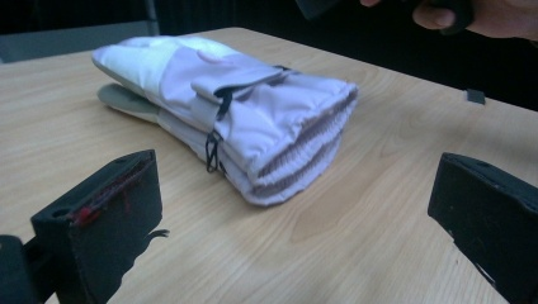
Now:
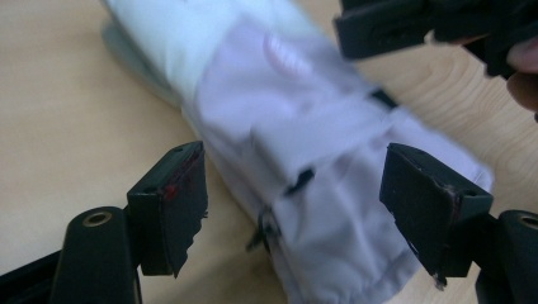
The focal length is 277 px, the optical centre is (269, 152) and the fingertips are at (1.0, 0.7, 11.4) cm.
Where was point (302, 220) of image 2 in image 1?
[231, 123]
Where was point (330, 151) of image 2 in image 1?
[240, 82]
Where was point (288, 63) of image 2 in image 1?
[214, 57]
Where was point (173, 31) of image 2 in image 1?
[142, 62]
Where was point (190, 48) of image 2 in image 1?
[154, 67]
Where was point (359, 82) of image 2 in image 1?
[266, 64]
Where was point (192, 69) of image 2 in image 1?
[156, 76]
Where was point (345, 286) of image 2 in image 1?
[263, 145]
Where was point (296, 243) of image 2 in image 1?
[229, 136]
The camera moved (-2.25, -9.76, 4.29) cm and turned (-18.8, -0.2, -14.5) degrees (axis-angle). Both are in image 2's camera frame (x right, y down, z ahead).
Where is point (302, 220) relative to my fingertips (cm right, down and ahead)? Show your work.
Same point in image 1: (231, 123)
Lens distortion: small
With the camera's turn undone = (231, 123) rotated by (18.8, 0.2, 14.5) degrees = (250, 15)
Parallax in y = 15 − 220 = -205 px
Pixels from centre = 15 − 152 = -137 px
Depth = (focal length × move down − pixels from centre × move ahead) / parallax = (277 × (-9.76) − (-137) × 4.29) / (-205) = (-2703.52 − (-587.73)) / (-205) = -2115.79 / (-205) = 10.3 cm
Right of the camera = (x − centre x) × depth / focal length = (302 − 269) × 10.3 / 277 = 1.2 cm
Down from the camera = (y − centre y) × depth / focal length = (220 − 152) × 10.3 / 277 = 2.5 cm
Offset = (right, down, depth) − fingertips = (1.2, 2.5, 10.3) − (1.0, 0.7, 11.4) = (0.2, 1.8, -1.1) cm
If I closed now, would that point be between the fingertips? maybe
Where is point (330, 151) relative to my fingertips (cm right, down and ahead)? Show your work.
Same point in image 1: (240, 82)
Lens distortion: small
With the camera's turn undone = (240, 82) rotated by (18.8, 0.2, 14.5) degrees = (271, -33)
Parallax in y = -33 − 151 = -184 px
Pixels from centre = -33 − 152 = -185 px
Depth = (focal length × move down − pixels from centre × move ahead) / parallax = (277 × (-9.76) − (-185) × 4.29) / (-184) = (-2703.52 − (-793.65)) / (-184) = -1909.87 / (-184) = 10.4 cm
Right of the camera = (x − centre x) × depth / focal length = (330 − 269) × 10.4 / 277 = 2.3 cm
Down from the camera = (y − centre y) × depth / focal length = (151 − 152) × 10.4 / 277 = 0.0 cm
Offset = (right, down, depth) − fingertips = (2.3, 0.0, 10.4) − (1.0, 0.7, 11.4) = (1.3, -0.7, -1.0) cm
If I closed now, would that point be between the fingertips? maybe
